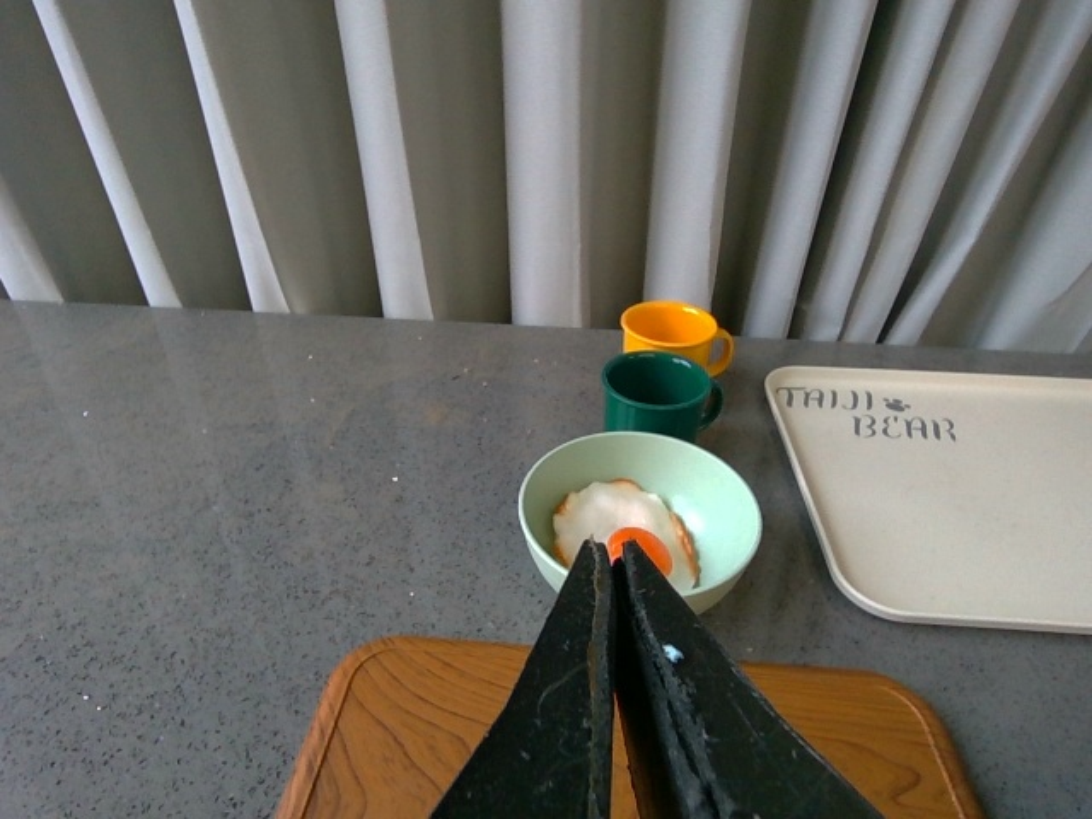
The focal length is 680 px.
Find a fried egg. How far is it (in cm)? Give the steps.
Pixel: (611, 512)
Endpoints: (555, 513), (691, 542)
Size in pixels = √((691 − 555)² + (542 − 513)²) = 139 px
Actual size ≈ 8.3 cm
Distance = focal length × actual size ÷ size in pixels = 680 × 8.3 ÷ 139 = 40.6 cm
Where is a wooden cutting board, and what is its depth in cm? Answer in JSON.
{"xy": [406, 707], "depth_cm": 31.7}
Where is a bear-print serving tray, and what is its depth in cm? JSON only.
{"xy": [946, 482], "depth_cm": 47.9}
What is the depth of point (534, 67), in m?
0.526
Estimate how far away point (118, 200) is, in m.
0.628
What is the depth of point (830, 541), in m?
0.428
